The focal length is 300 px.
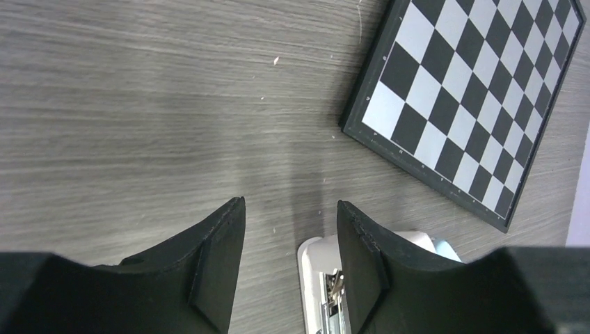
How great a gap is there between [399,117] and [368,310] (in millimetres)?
198

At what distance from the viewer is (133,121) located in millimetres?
171

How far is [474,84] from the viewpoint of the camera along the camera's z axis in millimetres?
300

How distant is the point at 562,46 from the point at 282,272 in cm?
45.7

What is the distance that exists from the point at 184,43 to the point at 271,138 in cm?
8.2

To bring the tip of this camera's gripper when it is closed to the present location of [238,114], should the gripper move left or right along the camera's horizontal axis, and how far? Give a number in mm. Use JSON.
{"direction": "left", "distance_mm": 35}

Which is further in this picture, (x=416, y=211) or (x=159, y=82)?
(x=416, y=211)

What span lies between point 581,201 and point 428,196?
1.510 ft

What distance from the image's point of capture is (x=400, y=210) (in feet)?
1.00

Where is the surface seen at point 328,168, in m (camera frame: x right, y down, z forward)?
(0.027, -0.001, 0.248)

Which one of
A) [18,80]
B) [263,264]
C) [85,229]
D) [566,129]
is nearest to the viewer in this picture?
[18,80]

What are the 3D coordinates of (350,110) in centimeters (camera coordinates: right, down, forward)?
(4.1, -4.3, 22.3)

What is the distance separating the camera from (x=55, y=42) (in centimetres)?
14.8

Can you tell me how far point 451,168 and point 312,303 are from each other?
0.19 metres

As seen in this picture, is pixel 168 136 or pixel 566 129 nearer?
pixel 168 136

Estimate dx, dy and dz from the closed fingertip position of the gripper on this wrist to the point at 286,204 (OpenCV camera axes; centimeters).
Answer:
(-0.4, 1.0, 8.3)

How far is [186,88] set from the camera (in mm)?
182

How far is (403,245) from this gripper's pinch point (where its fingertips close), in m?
0.07

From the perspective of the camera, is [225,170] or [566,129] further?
[566,129]

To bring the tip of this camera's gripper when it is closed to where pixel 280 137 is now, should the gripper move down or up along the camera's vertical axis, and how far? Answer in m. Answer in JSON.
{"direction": "up", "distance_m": 0.041}

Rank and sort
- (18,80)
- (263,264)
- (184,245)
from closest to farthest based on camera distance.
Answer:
(184,245) < (18,80) < (263,264)

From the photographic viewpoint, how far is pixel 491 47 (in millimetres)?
305

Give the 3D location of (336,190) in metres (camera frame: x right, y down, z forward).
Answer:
(0.035, 0.018, 0.256)

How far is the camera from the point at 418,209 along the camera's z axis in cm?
32.0

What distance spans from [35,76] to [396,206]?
0.944ft

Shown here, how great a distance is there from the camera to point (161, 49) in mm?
172

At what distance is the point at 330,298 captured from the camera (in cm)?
23.9
